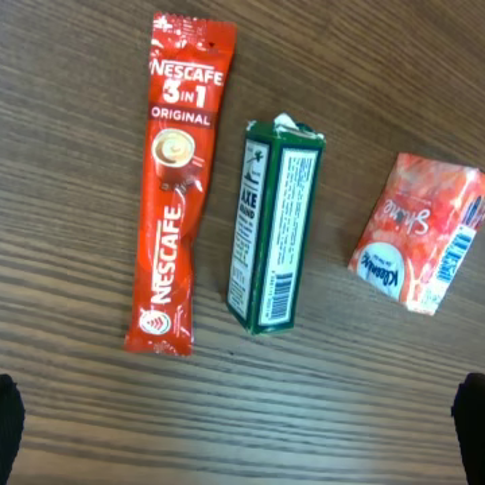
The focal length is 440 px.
[request] If the packet seen at (438, 194) got shoved away from the barcode seen at (283, 280), would it move to the right from the camera's view?
[reply] Yes
[request] Cutting away the image from the bottom up, is the barcode seen at (283, 280) gone before the packet seen at (438, 194)?
[reply] Yes
[request] Which way do you tap the barcode seen at (283, 280), left or right in this view, to open the gap between it and the packet seen at (438, 194)?
[reply] Left
